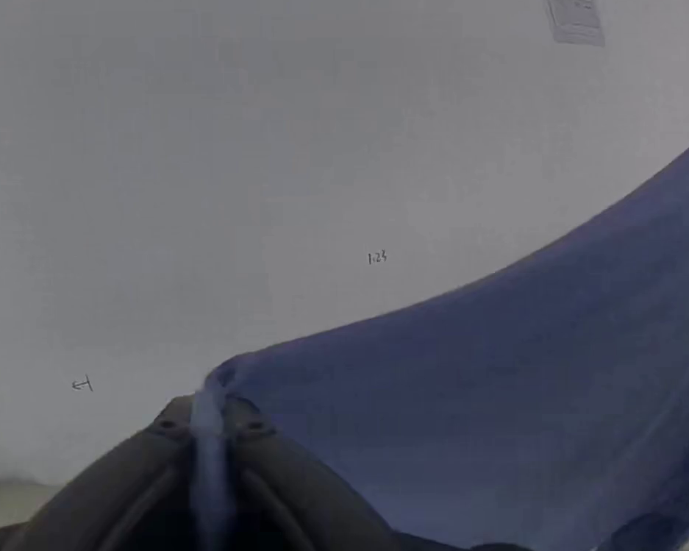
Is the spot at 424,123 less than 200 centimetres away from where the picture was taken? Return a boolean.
True
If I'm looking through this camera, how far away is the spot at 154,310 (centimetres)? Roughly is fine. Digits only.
75
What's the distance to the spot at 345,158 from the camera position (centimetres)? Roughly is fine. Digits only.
78
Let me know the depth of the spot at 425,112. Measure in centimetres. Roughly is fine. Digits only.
81
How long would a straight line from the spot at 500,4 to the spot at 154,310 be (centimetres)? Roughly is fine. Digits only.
102
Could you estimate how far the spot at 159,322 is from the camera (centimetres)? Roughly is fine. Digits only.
76
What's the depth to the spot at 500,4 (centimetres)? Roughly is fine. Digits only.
81
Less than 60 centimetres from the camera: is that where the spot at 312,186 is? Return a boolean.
False
